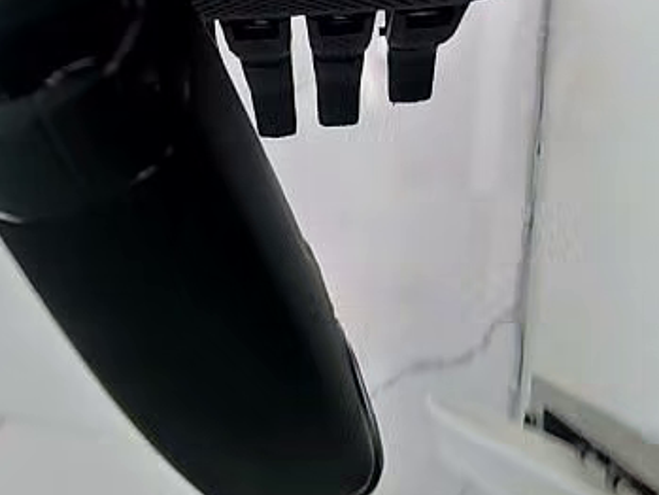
**Question:** which one closer to camera, the surface at (255, 201) or the surface at (529, 155)?
**Answer:** surface at (255, 201)

**Question:** What distance separates the surface at (278, 373) from the camera? Measure in cm. Leave out the unit.
**Answer:** 7.4

**Question:** For the surface at (533, 131) and the surface at (329, 418), which is farther from the camera?
**Answer:** surface at (533, 131)

**Question:** Give me the range from the camera to the surface at (195, 376). Measure in cm. Leave out the unit.
**Answer:** 7.0

**Question:** Has the surface at (531, 12) got more than 40 centimetres of space between it and the camera? Write 1 for yes and 0 for no.
**Answer:** 1

**Question:** Length of the straight line joining the surface at (533, 131) and the surface at (278, 373)? Measure in cm. Leave out the unit.
**Answer:** 66.3

